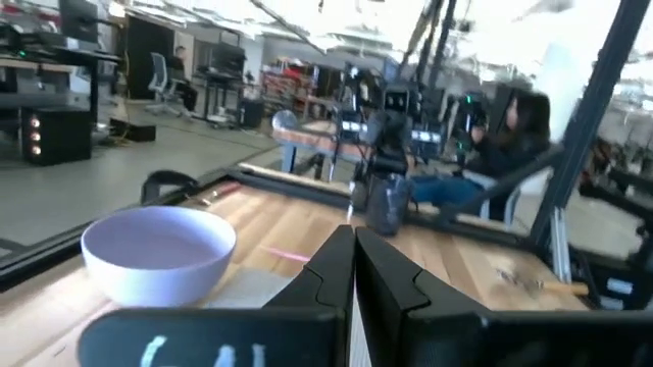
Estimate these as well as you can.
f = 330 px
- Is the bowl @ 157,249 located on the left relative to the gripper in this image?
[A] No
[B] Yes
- B
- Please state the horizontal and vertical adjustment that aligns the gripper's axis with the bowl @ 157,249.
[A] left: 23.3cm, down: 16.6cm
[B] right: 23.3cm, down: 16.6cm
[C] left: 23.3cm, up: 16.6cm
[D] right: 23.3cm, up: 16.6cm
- A
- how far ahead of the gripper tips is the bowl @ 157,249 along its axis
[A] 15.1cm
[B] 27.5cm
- B
